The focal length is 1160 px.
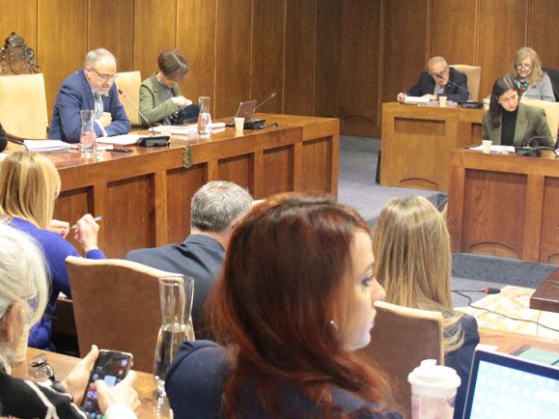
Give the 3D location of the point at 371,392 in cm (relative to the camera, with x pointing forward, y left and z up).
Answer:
(153, -12, -24)

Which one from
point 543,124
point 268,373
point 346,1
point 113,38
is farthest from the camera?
point 346,1

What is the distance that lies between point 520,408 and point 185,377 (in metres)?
0.86

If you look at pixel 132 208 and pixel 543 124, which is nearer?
pixel 132 208

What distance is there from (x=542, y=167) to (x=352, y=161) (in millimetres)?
4796

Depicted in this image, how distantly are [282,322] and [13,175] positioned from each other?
2.39 meters

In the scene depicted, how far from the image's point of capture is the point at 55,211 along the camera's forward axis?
5.48 metres

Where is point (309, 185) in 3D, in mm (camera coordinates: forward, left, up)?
(7964, -203, 162)

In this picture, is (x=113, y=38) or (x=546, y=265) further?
(x=113, y=38)

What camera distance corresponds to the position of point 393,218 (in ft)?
10.1

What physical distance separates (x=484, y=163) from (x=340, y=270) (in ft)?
18.5

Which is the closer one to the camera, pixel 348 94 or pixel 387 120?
pixel 387 120

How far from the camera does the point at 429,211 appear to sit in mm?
3081

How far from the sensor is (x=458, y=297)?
255 inches

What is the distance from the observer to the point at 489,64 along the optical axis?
40.4 feet

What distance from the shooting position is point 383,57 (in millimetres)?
12710

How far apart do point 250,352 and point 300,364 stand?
7 centimetres

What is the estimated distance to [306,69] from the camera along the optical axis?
39.8 ft

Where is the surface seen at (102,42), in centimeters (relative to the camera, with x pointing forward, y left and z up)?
(888, 137, 129)

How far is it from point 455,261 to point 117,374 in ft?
16.0

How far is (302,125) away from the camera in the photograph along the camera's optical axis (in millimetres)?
7769

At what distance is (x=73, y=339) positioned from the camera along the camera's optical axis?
3.82m

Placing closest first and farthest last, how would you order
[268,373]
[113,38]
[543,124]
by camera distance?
1. [268,373]
2. [543,124]
3. [113,38]
